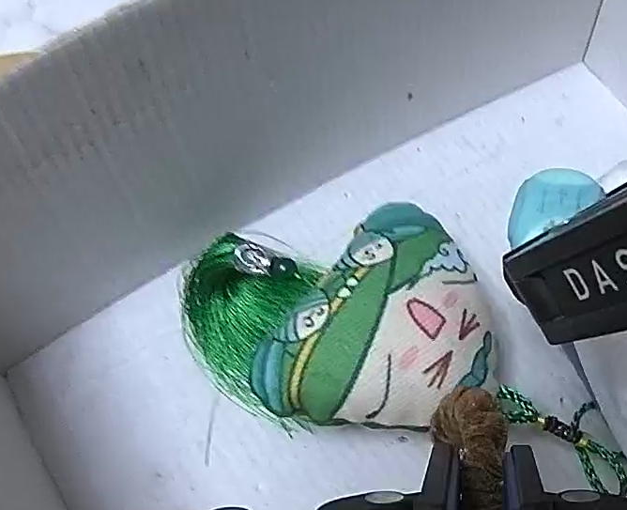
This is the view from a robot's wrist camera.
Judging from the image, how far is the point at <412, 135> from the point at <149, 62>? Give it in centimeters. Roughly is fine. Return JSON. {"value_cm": 12}
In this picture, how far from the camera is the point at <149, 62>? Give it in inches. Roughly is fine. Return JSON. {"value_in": 7}
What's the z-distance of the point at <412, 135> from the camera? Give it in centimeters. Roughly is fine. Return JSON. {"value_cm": 27}
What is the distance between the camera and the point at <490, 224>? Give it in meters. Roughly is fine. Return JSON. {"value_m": 0.25}
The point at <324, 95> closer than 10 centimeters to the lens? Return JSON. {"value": false}
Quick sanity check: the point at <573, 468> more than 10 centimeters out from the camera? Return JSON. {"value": true}
